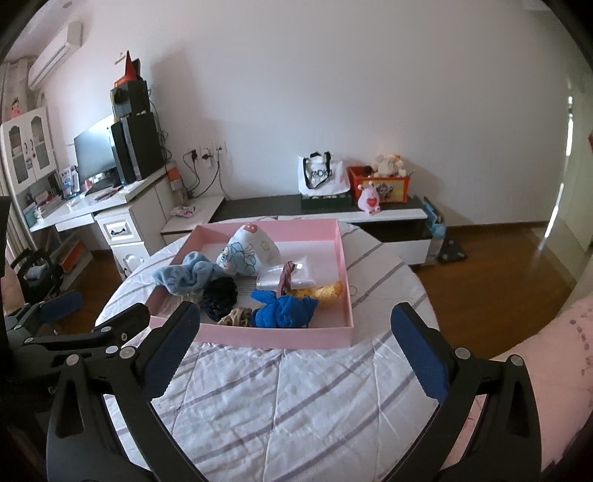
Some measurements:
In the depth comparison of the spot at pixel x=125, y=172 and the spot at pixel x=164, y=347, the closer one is the spot at pixel x=164, y=347.
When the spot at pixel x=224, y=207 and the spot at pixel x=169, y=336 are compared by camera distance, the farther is the spot at pixel x=224, y=207.
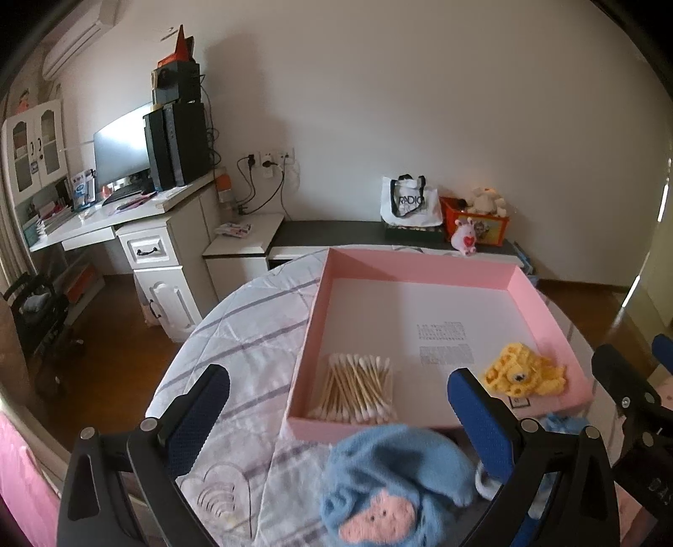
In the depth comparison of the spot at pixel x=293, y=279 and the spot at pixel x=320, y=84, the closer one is the spot at pixel x=293, y=279.
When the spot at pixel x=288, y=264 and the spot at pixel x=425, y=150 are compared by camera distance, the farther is the spot at pixel x=425, y=150.
